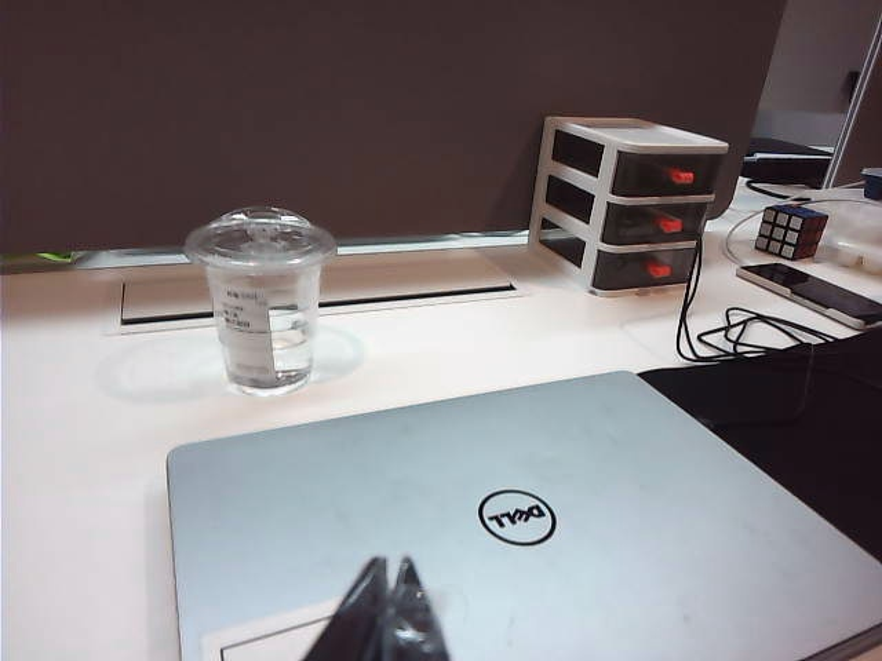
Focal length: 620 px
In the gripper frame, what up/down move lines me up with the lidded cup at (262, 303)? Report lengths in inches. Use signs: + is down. 3.9
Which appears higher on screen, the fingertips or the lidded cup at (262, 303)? the lidded cup at (262, 303)
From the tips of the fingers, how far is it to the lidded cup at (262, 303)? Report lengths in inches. 13.0
